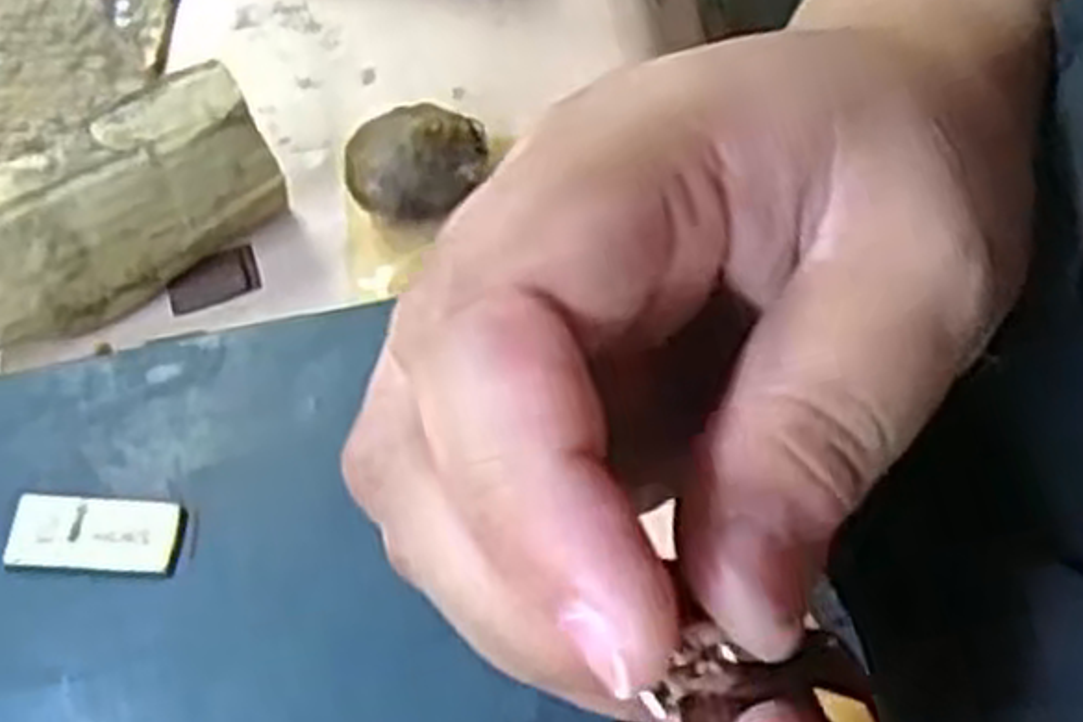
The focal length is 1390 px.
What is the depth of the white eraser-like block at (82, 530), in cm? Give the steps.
Edges: (9, 530), (181, 541)
Actual size ≈ 4.9 cm
Apparent size = sqrt((181 - 9)^2 + (541 - 530)^2) = 172 px
Distance = focal length * actual size / apparent size = 1390 * 4.9 / 172 = 39.6 cm
